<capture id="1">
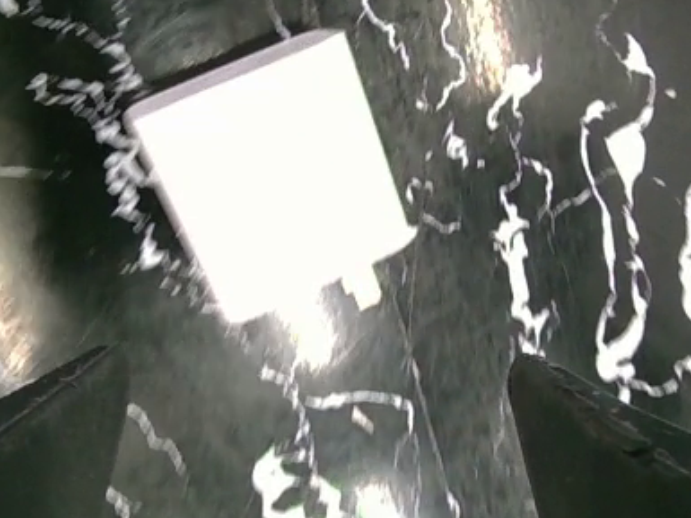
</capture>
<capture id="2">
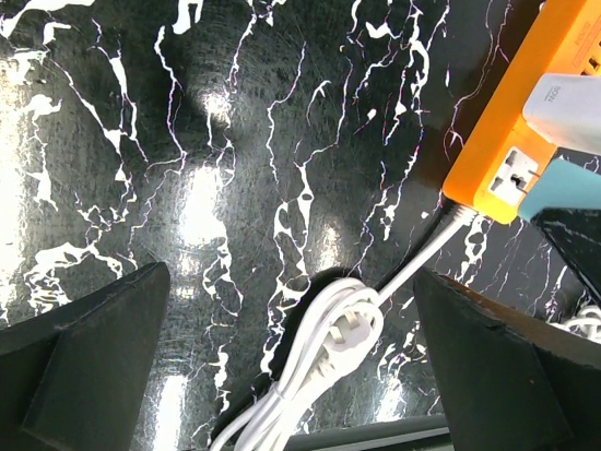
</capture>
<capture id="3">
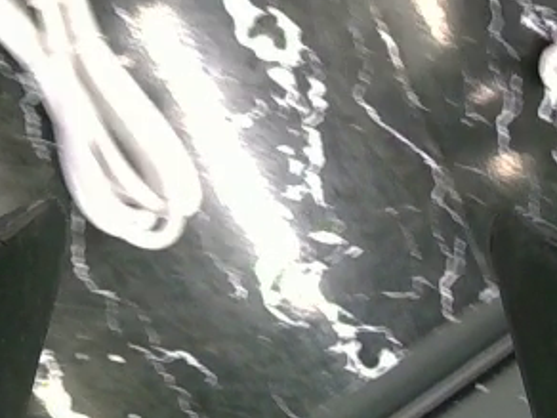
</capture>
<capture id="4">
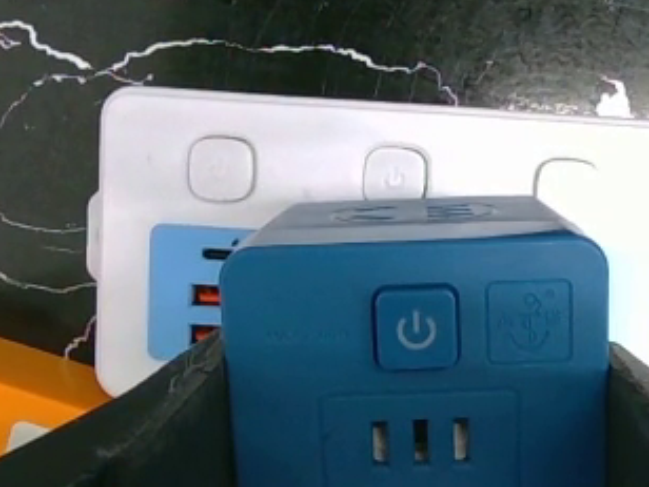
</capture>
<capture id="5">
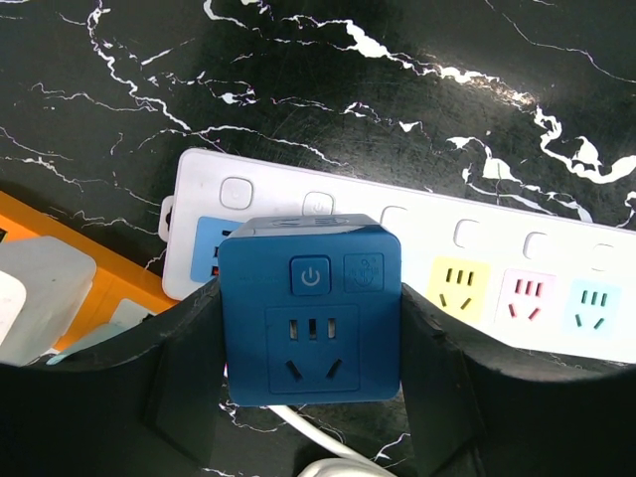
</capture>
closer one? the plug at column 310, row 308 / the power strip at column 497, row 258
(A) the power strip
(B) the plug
B

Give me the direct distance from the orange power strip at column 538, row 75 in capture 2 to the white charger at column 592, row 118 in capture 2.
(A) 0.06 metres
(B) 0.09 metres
A

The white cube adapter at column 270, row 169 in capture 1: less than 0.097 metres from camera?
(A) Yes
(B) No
B

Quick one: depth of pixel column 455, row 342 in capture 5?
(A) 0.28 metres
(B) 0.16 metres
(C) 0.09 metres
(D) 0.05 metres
C

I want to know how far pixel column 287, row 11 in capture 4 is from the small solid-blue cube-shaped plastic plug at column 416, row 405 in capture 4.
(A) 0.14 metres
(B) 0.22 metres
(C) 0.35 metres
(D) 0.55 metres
A

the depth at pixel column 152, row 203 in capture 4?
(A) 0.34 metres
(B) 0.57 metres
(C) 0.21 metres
C

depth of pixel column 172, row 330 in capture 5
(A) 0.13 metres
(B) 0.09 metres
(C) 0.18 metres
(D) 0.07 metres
B

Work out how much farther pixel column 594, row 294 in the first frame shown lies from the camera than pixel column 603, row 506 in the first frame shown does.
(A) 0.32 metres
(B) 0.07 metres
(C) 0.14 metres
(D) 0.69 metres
C

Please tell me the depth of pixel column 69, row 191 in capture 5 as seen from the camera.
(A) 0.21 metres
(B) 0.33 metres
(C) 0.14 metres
A

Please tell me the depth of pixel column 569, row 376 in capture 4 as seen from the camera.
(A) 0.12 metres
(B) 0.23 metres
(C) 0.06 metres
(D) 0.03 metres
A

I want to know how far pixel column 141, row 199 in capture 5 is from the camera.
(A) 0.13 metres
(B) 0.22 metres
B

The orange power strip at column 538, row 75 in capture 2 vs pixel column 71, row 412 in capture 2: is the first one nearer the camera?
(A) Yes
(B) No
B

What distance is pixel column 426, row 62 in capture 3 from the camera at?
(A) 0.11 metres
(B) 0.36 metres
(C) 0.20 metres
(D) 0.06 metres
B

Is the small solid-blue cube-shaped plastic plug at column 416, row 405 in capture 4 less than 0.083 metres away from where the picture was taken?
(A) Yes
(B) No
B

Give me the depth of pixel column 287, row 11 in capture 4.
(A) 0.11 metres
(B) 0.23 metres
B

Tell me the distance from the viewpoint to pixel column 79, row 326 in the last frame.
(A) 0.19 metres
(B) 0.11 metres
A

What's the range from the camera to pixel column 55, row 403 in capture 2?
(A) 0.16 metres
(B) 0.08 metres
B

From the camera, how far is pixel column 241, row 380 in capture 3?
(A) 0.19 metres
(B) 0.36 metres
B

